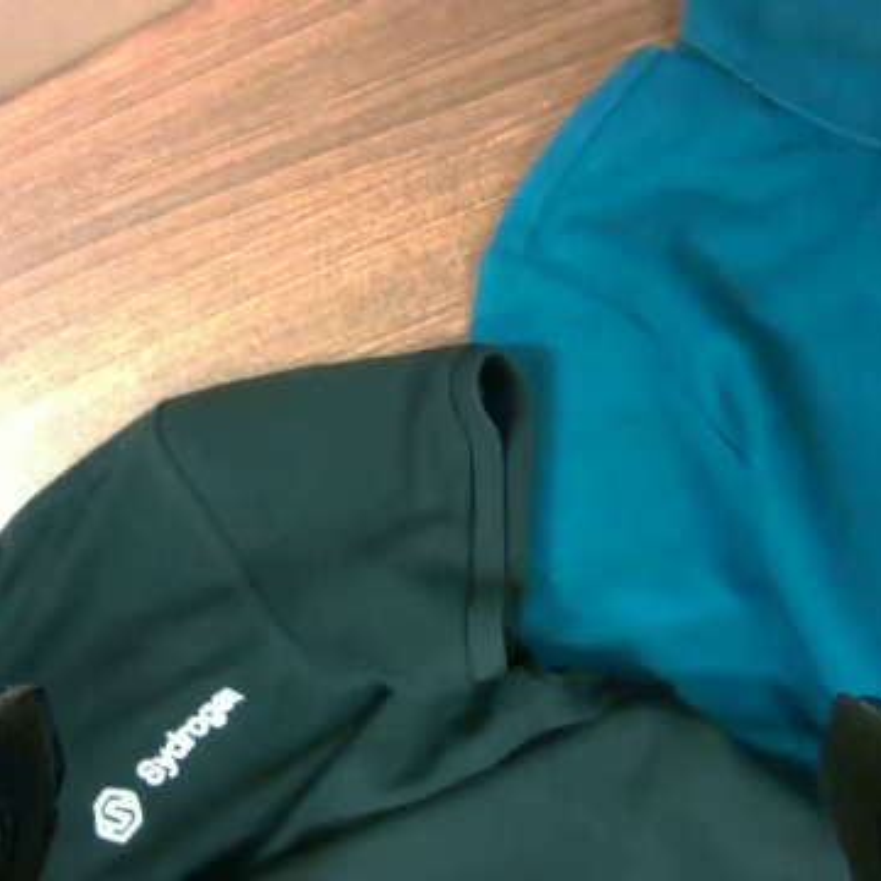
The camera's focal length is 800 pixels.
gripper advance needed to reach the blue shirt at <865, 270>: 25.2 centimetres
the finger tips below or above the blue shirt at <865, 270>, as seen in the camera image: below
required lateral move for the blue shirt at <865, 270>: right
